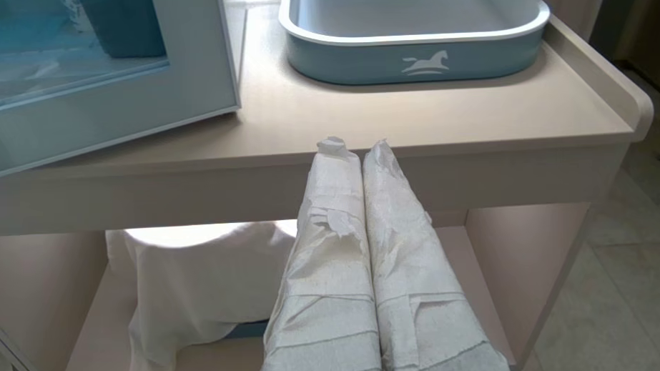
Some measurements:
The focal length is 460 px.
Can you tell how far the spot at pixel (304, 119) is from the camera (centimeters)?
Estimated at 52.2 cm.
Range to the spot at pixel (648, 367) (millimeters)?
I'd say 1242 mm.
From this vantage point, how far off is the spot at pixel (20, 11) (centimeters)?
The camera is 64.8 cm from the spot at pixel (20, 11).
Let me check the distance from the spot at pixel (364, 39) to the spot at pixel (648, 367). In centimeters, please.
It's about 125.7 cm.
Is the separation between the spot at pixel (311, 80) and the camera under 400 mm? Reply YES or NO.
NO
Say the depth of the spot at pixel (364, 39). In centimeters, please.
Maybe 54.7 cm.
